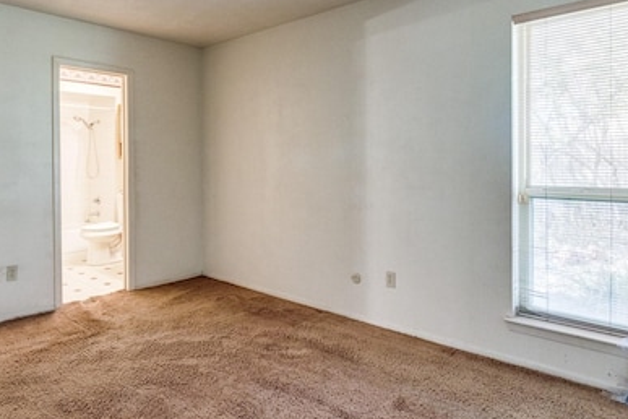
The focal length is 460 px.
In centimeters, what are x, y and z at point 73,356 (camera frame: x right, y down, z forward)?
(-152, 92, 281)

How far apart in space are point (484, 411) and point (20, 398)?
2.33 m

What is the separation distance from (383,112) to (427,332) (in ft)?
5.09

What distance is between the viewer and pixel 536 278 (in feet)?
9.85

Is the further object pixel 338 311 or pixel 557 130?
pixel 338 311

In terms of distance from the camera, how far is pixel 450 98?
3097mm

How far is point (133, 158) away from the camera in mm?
4118

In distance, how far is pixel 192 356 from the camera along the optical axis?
9.56 feet

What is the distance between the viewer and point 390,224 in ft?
11.4

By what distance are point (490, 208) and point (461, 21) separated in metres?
1.20

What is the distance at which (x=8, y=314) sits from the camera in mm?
3352

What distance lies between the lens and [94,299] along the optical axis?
3.94 meters

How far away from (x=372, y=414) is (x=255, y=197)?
2400 millimetres

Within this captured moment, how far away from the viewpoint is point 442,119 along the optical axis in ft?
10.3

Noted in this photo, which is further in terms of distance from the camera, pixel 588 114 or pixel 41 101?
pixel 41 101

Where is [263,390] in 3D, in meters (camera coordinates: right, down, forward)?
(-0.29, 0.95, 2.54)

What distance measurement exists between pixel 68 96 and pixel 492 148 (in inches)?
199

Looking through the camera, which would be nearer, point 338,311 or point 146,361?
point 146,361

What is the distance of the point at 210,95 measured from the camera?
4614mm

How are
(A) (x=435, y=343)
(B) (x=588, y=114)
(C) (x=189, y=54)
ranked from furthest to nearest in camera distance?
1. (C) (x=189, y=54)
2. (A) (x=435, y=343)
3. (B) (x=588, y=114)

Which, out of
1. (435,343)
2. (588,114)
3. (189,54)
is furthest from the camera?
(189,54)

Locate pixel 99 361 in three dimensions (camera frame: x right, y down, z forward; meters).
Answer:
(-1.32, 0.92, 2.77)

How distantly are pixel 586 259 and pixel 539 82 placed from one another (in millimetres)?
1039
